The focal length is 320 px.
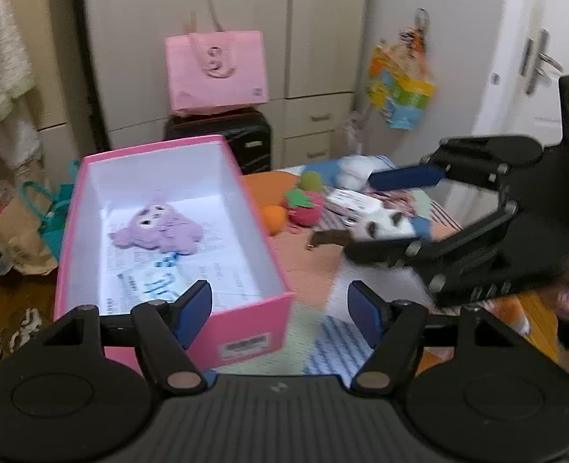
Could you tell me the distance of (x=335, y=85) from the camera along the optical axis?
4.154 ft

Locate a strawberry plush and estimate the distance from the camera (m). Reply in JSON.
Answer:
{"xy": [305, 206], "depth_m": 0.451}

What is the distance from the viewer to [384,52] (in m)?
0.95

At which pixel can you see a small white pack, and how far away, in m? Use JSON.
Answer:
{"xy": [348, 204], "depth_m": 0.478}

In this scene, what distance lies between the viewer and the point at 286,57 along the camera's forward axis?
108.7cm

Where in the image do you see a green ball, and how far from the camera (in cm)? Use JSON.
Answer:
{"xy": [309, 180], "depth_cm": 50.8}

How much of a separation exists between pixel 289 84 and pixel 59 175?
1.01m

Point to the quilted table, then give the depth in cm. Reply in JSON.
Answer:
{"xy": [316, 273], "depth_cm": 41.2}

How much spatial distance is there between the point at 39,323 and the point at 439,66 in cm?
163.4

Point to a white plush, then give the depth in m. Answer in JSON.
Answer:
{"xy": [385, 221], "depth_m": 0.389}

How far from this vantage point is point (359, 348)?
0.34m

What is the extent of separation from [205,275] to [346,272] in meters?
0.18

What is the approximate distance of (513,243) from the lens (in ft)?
0.42

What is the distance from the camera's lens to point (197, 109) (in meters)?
0.93

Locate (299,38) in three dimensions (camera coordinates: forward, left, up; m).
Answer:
(1.051, -0.060, 0.717)

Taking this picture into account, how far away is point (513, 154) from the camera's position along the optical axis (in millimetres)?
173

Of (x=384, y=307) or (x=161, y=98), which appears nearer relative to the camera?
(x=384, y=307)

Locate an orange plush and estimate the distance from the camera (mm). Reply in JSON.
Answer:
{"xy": [273, 219], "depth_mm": 437}

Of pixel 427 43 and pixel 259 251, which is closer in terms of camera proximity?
pixel 259 251

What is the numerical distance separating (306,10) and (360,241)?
1137 mm

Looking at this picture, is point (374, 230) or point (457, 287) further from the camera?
point (374, 230)

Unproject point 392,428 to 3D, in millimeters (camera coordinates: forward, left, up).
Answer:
(47, -19, -35)

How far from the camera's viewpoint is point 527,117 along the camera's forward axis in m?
0.80
